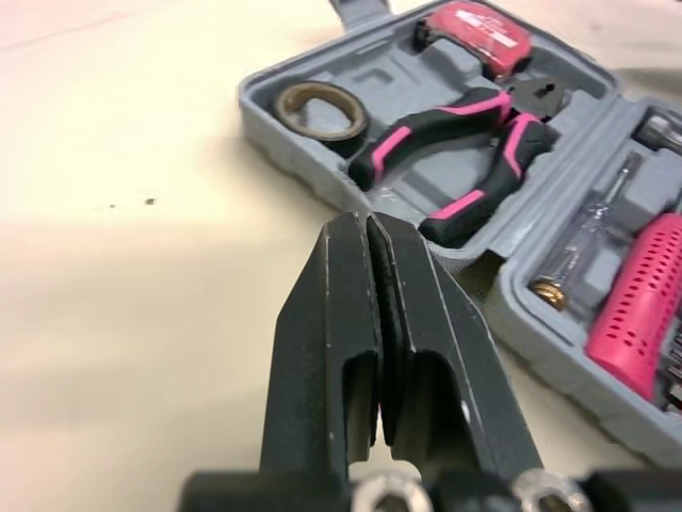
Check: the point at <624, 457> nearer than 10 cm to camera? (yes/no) no
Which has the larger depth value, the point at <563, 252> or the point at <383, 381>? The point at <563, 252>.
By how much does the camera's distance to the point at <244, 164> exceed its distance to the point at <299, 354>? Close to 13.8 cm.
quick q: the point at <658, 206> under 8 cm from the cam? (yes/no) no
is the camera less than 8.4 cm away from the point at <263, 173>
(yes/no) no
